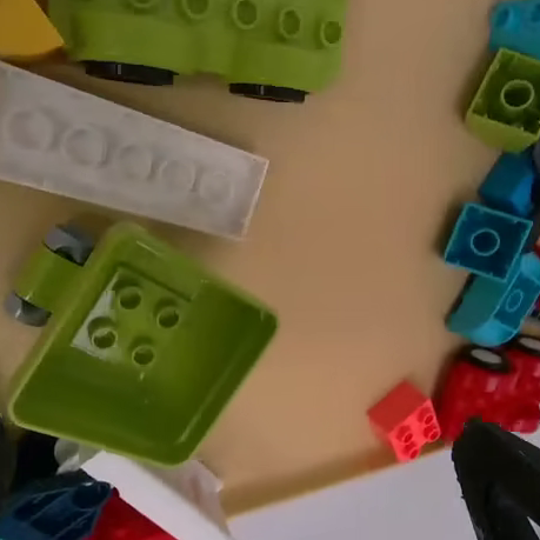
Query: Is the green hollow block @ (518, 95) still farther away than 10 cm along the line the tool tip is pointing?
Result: yes
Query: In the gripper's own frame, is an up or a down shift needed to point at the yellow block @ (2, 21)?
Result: up
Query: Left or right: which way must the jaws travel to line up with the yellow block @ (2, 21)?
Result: left
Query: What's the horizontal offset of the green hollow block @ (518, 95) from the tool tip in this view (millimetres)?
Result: 131 mm right
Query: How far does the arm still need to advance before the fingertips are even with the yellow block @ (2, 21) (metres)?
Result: approximately 0.054 m
